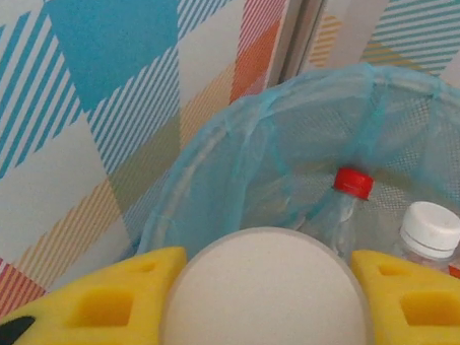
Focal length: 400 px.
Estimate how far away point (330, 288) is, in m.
0.074
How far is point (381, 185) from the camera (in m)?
0.331
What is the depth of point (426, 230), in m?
0.218
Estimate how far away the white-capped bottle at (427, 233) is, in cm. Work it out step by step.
Real span ≈ 3.1 cm
Opposite edges: (402, 225), (458, 244)
Span in pixels = sqrt((458 - 402)^2 + (244 - 225)^2) = 59 px
Distance from the camera = focal length * real span / span in pixels = 400 * 3.1 / 59 = 21.0 cm
